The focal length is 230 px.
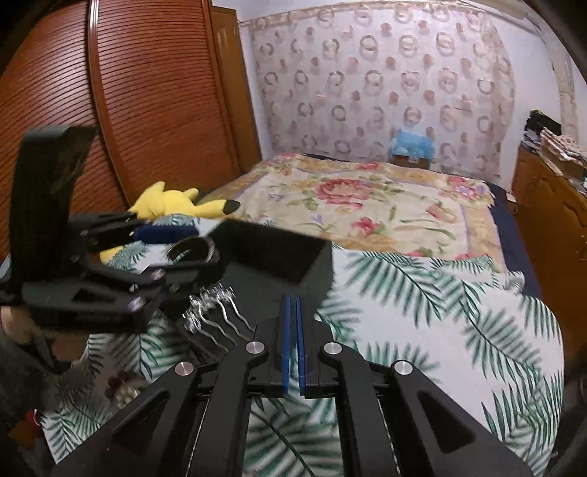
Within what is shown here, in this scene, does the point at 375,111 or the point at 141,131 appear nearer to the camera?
the point at 141,131

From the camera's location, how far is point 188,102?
88.5cm

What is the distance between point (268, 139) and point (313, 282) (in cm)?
232.4

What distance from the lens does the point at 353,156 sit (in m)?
1.872

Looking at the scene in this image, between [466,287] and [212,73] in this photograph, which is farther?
[212,73]

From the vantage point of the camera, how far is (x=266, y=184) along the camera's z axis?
1.119m

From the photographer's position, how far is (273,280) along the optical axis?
0.239 m

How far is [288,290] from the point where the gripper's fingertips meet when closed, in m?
0.097

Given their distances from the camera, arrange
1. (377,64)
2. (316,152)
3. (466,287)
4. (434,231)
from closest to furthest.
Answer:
(466,287)
(434,231)
(377,64)
(316,152)

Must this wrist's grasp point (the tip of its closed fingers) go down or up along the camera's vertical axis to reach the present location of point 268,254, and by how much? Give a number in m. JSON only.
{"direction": "up", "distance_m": 0.029}

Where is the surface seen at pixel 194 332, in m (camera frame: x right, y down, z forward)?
(-0.096, 0.083, 0.196)

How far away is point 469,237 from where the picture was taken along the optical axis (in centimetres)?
63.1

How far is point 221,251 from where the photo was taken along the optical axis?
0.246m

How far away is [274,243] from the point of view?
0.721ft

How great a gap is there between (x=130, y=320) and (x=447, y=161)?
2042mm

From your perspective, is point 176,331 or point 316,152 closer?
point 176,331

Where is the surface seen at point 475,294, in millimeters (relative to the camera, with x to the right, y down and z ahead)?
(188, 48, 172)

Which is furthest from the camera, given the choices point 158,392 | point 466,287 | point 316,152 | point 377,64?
point 316,152

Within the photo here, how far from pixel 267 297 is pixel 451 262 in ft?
1.617

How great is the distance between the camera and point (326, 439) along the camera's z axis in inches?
4.48

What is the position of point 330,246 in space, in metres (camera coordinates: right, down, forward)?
(0.032, -0.001, 0.186)

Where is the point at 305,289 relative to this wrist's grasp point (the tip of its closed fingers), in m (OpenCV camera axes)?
(0.008, -0.007, 0.030)

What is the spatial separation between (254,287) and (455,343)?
206 mm

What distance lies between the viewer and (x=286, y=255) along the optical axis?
0.219 m

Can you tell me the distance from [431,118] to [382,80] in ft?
1.612

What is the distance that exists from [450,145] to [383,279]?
6.026 ft

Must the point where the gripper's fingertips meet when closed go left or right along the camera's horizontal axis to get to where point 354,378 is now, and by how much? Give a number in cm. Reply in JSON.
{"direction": "right", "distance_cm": 1.9}
